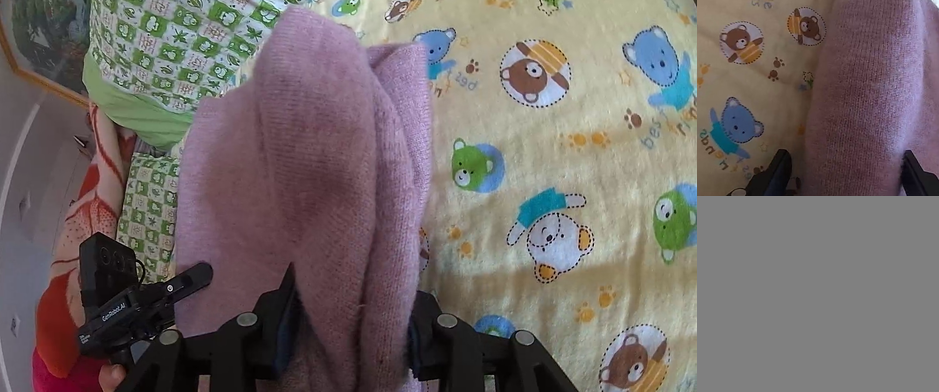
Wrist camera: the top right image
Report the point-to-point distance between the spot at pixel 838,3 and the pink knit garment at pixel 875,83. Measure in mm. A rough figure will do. It's about 60mm.
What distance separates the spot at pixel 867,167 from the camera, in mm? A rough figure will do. Roughly 85mm.
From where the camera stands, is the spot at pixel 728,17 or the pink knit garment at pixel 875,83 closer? The pink knit garment at pixel 875,83 is closest.
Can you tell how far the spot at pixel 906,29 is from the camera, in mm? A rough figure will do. It's 102mm away.
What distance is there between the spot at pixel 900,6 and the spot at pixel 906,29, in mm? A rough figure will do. Roughly 15mm in a straight line.
